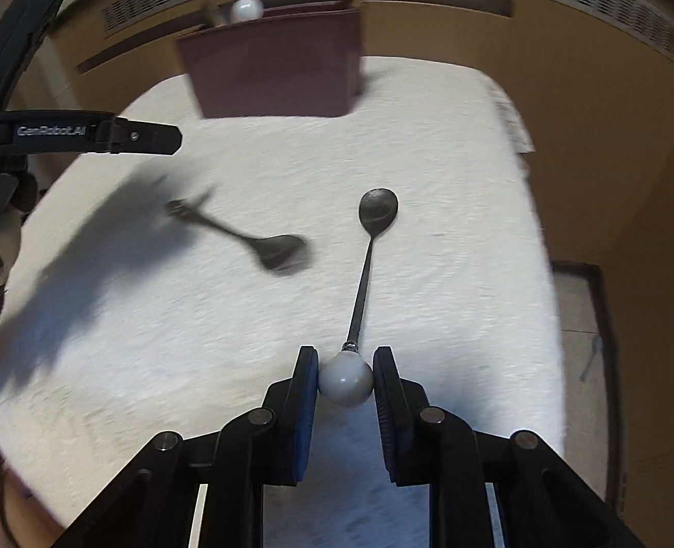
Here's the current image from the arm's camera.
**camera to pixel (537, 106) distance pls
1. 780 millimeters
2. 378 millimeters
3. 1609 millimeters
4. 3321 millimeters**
2

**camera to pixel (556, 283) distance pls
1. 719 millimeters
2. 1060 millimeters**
1

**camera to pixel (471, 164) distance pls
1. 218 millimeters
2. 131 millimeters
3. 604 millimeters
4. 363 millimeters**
1

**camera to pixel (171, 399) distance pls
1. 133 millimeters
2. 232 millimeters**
1

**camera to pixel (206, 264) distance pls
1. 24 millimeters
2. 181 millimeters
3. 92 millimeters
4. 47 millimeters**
2

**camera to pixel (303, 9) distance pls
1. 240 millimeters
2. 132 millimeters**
1

